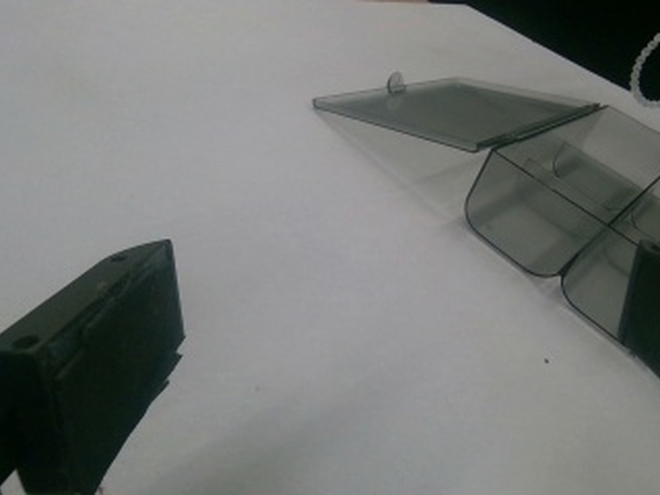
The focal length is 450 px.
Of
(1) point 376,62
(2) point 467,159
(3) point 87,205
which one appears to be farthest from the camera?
(1) point 376,62

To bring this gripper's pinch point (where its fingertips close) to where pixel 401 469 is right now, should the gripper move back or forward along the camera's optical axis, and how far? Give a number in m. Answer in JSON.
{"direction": "forward", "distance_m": 0.024}

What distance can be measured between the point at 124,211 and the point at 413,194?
14.7 cm

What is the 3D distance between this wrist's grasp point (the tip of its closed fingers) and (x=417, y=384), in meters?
0.069

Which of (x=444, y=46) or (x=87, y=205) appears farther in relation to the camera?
(x=444, y=46)

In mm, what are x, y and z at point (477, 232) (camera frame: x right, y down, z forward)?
(79, -8, 236)

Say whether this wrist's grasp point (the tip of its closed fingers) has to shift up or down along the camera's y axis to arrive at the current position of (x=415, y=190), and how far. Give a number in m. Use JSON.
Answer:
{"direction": "up", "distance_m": 0.035}

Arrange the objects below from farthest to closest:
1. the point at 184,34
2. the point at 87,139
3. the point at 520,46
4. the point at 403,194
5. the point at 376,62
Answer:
the point at 520,46 → the point at 376,62 → the point at 184,34 → the point at 403,194 → the point at 87,139

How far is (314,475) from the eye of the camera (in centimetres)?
12.8

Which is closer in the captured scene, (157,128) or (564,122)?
(157,128)

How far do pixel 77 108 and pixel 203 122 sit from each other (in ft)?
0.200

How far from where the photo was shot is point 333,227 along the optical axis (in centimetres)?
21.3

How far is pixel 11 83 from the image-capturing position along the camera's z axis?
234mm

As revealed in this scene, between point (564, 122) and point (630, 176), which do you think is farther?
point (630, 176)

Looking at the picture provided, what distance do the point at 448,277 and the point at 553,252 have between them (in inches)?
2.12

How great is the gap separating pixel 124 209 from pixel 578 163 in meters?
0.310

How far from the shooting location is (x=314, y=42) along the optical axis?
0.392m

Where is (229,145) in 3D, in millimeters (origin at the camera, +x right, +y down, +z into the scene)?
(-53, -55, 243)

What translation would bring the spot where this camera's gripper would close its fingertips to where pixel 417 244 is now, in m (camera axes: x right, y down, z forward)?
(0.028, -0.004, 0.109)

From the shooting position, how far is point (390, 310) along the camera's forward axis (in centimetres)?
18.3

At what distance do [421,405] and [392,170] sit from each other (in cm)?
15.2

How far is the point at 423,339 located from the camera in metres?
0.175

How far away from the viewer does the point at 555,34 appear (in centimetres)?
68.3

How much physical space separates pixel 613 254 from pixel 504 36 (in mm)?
509

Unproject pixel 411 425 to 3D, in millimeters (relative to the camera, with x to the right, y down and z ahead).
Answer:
(27, 59, 146)

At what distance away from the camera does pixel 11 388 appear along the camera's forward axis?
5.4 cm

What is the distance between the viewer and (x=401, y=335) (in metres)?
0.174
